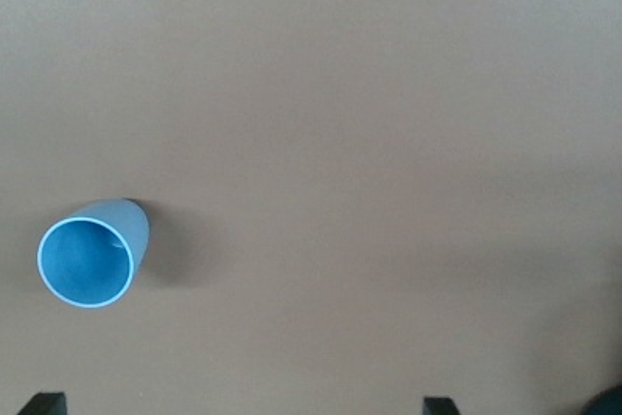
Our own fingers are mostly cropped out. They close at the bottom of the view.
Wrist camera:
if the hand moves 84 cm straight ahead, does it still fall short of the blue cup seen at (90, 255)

no

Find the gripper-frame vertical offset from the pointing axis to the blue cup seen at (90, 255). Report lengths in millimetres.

The gripper should go 44 mm down.

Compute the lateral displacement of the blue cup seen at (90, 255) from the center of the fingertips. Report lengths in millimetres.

My estimate is 169 mm to the left.

